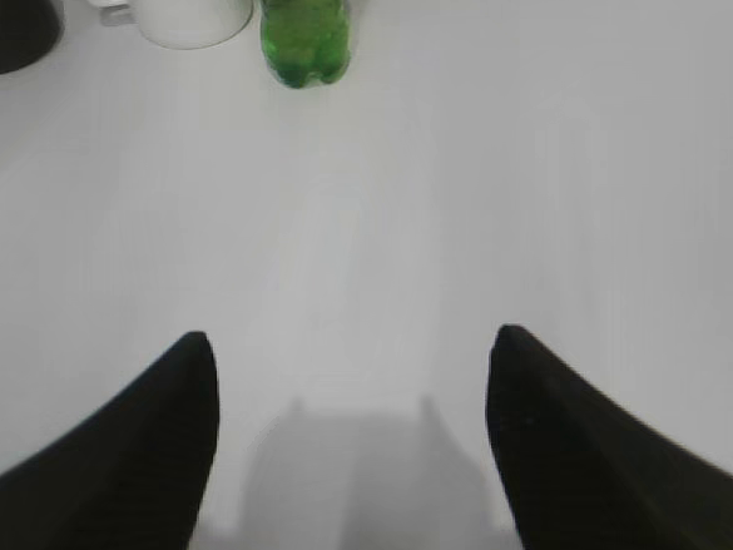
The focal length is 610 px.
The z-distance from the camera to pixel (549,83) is 39.3 centimetres.
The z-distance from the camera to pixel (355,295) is 30.8 centimetres.
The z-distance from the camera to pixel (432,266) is 31.7 centimetres.
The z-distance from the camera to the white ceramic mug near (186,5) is 39.7 centimetres.
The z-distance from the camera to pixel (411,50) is 41.5 centimetres.
